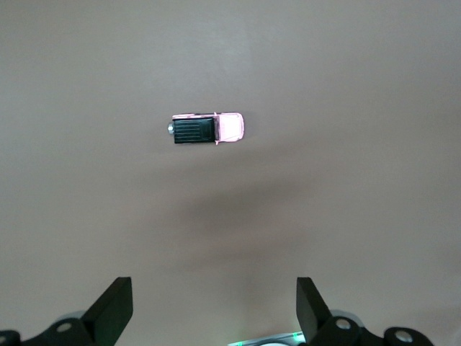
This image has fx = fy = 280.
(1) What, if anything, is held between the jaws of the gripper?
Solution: Nothing
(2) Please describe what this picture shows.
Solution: A small pink and black toy vehicle rests on a plain greyish surface, seen from above, with two black gripper jaws and part of a teal-edged object visible at the bottom edge.
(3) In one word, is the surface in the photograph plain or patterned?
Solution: Plain
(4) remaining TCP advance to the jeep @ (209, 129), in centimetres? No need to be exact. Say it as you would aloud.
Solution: thirty-three centimetres
